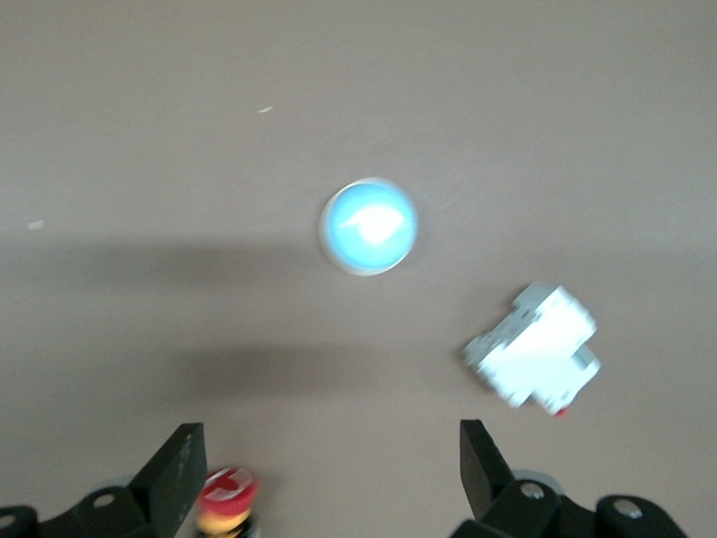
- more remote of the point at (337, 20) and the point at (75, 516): the point at (337, 20)
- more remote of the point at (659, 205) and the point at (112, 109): the point at (659, 205)
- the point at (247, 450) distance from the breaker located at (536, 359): 21 centimeters
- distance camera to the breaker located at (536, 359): 29 centimeters
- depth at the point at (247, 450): 31 centimeters
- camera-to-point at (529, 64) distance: 31 centimeters
